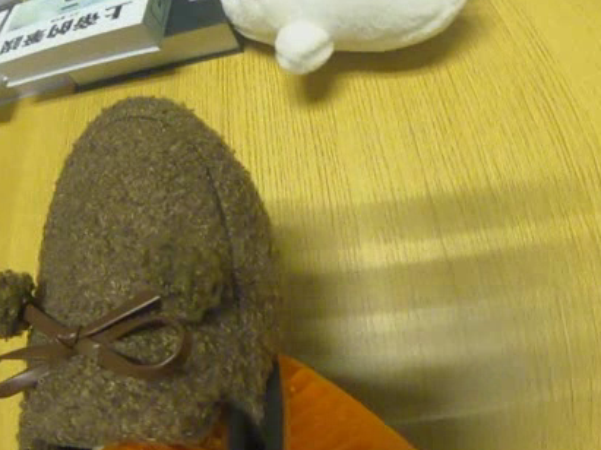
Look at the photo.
i need the depth for the spot at (440, 282)
Tell me briefly. -> 10.2 in, roughly.
Quick one: depth of the brown fuzzy shoe at (149, 273)? Tell me briefly. -> 4.6 in from the camera.
how far is the brown fuzzy shoe at (149, 273) from the desk at (552, 215) in real life
Answer in a sentence. -> I get 9.1 in.
From this vantage point, how far off is the desk at (552, 215)? Tell me briefly. -> 10.1 in.
